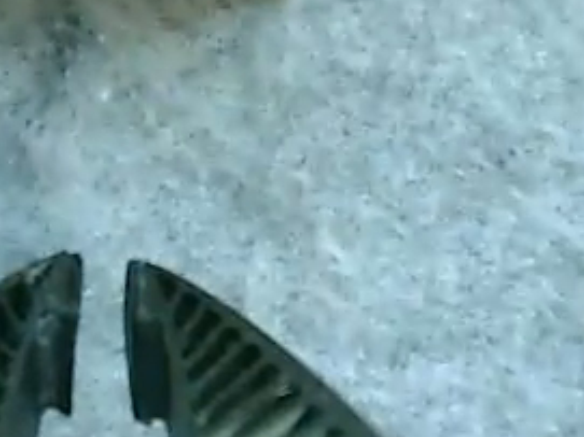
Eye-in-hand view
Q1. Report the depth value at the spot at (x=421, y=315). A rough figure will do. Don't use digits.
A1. six inches

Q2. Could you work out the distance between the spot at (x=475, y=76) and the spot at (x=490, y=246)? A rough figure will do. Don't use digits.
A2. one inch

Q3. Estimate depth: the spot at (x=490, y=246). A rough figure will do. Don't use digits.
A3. seven inches

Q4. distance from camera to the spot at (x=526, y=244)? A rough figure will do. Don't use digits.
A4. seven inches

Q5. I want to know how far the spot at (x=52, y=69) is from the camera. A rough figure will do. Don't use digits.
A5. six inches

